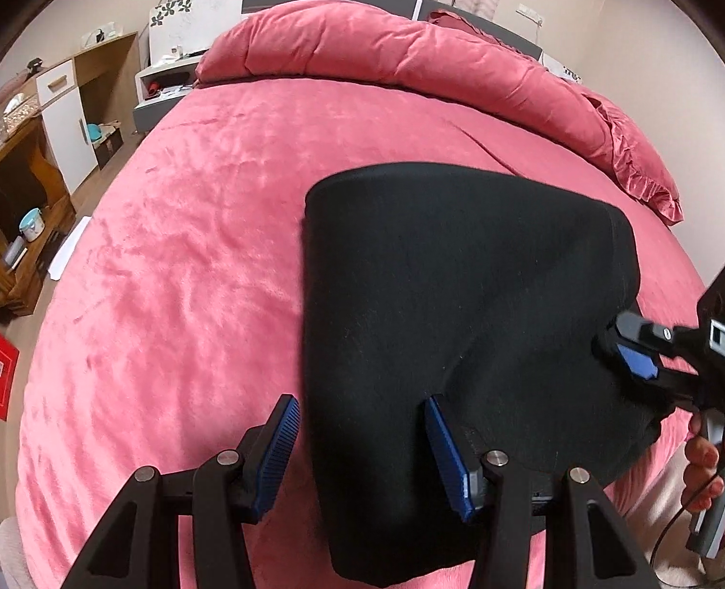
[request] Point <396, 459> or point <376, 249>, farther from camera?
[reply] point <376, 249>
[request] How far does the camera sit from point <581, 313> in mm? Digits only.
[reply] 140
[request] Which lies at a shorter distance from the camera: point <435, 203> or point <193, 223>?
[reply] point <435, 203>
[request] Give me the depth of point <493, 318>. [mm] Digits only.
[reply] 134
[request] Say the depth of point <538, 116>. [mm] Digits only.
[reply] 556
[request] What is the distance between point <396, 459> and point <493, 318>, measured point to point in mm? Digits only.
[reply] 81
